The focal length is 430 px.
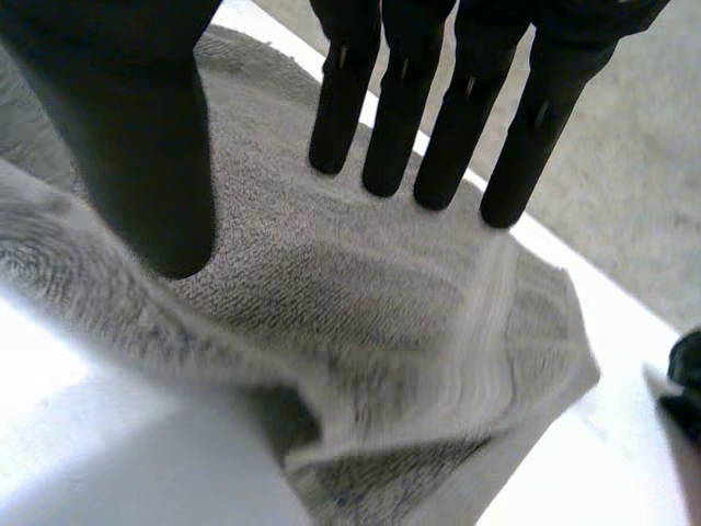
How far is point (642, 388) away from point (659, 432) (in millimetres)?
44

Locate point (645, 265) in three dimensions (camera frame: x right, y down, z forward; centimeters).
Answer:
(38.7, 0.8, 55.3)

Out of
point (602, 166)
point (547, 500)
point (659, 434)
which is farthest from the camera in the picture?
point (602, 166)

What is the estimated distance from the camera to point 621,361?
1.129ft

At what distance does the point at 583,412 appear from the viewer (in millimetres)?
258

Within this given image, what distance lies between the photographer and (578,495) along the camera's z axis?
0.20m

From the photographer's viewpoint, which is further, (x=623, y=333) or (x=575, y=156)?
(x=575, y=156)

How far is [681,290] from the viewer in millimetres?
535

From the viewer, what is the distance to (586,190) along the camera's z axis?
576 millimetres

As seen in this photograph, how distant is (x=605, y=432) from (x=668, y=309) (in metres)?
0.39

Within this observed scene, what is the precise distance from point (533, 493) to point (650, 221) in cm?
48.3

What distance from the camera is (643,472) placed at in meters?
0.24

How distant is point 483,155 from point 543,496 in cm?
53.0

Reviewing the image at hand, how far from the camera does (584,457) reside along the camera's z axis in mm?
229

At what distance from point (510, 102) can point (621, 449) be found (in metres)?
0.49

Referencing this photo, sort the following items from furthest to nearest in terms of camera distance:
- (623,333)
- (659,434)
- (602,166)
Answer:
(602,166), (623,333), (659,434)

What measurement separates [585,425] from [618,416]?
4.1cm

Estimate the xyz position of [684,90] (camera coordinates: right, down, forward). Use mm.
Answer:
(396, -198, 502)

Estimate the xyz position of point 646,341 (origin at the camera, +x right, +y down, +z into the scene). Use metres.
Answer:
(0.290, 0.079, 0.414)

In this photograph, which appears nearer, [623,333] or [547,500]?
[547,500]

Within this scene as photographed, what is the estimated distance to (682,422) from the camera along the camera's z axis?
304 mm

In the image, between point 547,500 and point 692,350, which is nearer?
point 547,500

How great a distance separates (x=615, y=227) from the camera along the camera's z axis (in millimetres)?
565
